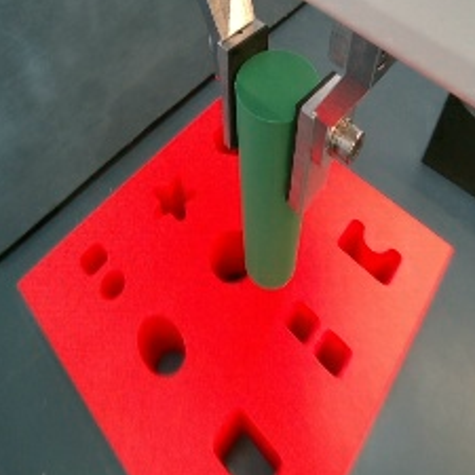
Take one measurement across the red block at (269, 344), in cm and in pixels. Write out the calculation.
True size ≈ 24.1 cm
Edge pixels: (66, 239), (383, 403)
Apparent size = √((383 − 66)² + (403 − 239)²) = 357 px
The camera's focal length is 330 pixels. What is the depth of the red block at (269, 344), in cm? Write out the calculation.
Distance from the camera = focal length × true size / apparent size = 330 × 24.1 / 357 = 22.3 cm
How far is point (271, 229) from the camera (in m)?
0.159
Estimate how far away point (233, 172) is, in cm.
28.3
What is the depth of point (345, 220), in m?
0.258
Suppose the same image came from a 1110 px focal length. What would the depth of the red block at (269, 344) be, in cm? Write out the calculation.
Distance from the camera = focal length × true size / apparent size = 1110 × 24.1 / 357 = 74.9 cm
